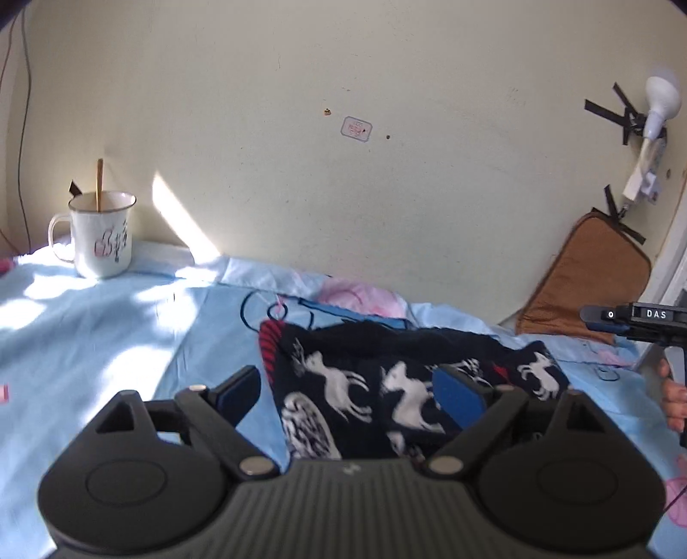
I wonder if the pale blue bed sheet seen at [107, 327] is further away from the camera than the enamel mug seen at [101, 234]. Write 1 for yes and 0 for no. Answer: 0
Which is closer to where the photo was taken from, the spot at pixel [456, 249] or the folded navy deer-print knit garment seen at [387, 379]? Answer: the folded navy deer-print knit garment seen at [387, 379]
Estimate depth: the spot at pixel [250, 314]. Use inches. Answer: 12.8 in
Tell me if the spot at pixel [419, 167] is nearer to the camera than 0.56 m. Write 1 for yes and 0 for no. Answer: 1
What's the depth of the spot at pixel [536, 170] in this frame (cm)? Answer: 37.8 cm
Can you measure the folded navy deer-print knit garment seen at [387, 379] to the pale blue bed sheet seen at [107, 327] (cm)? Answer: 25.7 cm
